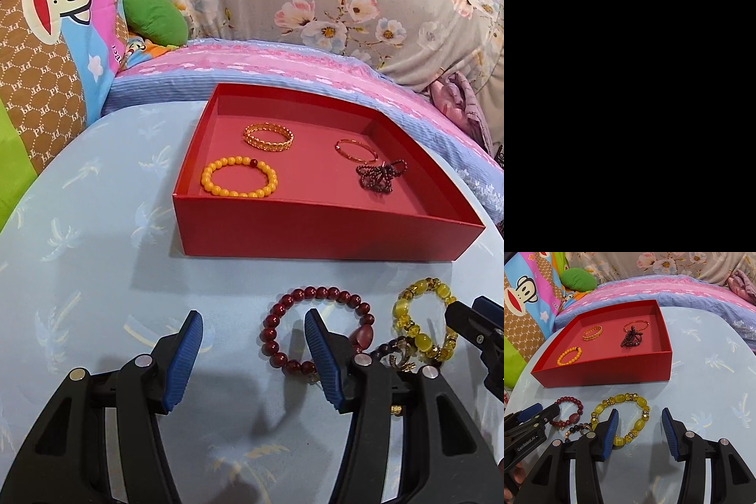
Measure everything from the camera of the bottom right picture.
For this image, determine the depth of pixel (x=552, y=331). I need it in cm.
45.1 cm
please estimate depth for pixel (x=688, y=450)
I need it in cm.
6.0 cm
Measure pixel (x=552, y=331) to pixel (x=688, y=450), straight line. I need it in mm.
626 mm
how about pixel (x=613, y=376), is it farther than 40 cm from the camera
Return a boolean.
false
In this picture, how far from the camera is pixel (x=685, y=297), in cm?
33.3 cm
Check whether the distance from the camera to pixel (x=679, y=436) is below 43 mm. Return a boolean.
false
